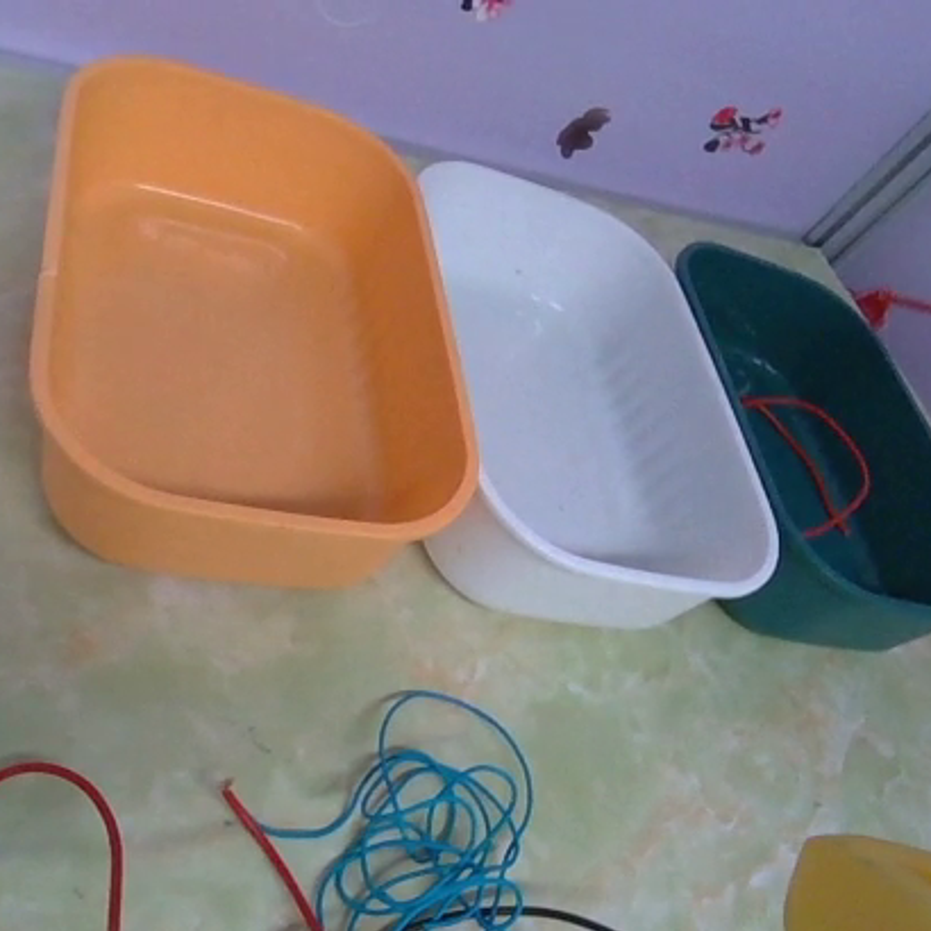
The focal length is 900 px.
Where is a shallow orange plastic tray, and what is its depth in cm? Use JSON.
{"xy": [250, 396], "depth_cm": 39.8}
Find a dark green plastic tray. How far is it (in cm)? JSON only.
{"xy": [911, 573], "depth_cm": 50.3}
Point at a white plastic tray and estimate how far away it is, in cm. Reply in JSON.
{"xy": [618, 512], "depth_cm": 46.2}
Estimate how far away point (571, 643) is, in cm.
40.5
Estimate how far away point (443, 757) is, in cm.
34.6
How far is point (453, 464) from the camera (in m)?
0.342
